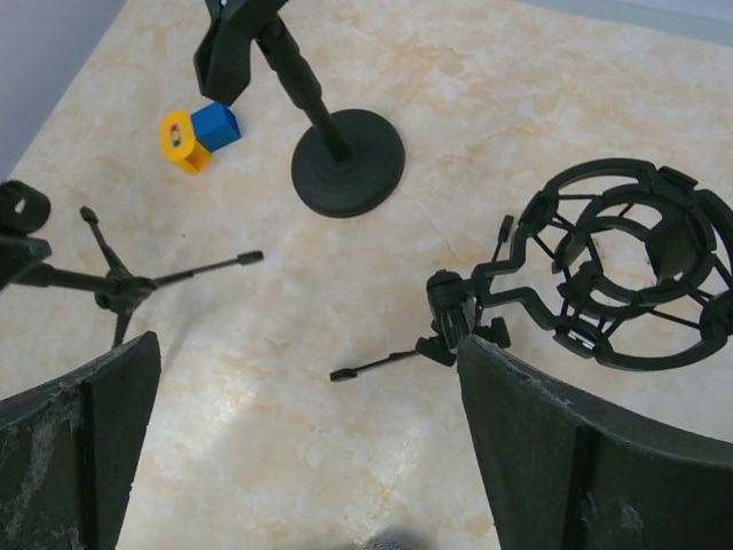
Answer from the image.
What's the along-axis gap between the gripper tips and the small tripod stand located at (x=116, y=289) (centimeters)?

18.9 cm

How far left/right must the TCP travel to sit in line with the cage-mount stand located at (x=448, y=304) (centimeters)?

5.9 cm to the right

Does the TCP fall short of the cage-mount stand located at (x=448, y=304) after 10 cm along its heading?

no

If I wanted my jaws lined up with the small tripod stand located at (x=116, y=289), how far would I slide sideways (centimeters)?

17.3 cm to the left

